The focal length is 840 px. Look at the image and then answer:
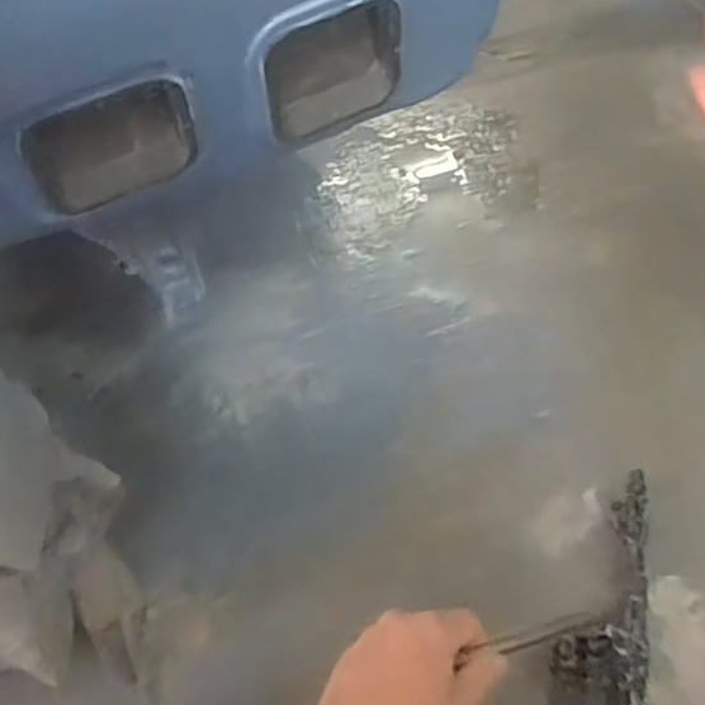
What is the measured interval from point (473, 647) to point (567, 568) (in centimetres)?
44.6

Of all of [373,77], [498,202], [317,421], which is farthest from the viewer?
[498,202]

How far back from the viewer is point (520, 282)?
46.92 inches

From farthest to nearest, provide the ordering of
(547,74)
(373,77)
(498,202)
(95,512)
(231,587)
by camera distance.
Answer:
(547,74), (498,202), (231,587), (95,512), (373,77)

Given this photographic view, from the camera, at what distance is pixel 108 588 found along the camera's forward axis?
0.870 metres

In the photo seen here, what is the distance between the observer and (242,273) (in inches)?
44.17

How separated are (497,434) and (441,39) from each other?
2.250 ft

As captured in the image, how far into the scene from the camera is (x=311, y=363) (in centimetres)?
112.2

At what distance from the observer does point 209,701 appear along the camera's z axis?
0.901 m

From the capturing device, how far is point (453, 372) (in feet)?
3.787

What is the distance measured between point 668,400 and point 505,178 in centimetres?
41.8

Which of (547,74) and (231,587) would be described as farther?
(547,74)

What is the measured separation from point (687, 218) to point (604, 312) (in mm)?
178

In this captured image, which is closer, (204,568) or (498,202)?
(204,568)

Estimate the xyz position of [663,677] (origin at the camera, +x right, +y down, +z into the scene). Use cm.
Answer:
(30.8, 31.7, 86.9)

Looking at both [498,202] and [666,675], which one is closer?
[666,675]

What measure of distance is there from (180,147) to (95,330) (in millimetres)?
692

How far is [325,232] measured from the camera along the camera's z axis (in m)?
1.213

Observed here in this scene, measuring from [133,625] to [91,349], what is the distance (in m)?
0.391

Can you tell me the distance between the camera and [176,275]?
70.5 centimetres

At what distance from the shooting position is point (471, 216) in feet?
4.110

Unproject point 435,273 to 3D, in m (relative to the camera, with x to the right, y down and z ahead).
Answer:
(0.120, -0.118, 1.208)

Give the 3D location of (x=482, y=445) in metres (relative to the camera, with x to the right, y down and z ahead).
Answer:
(0.169, 0.117, 1.112)
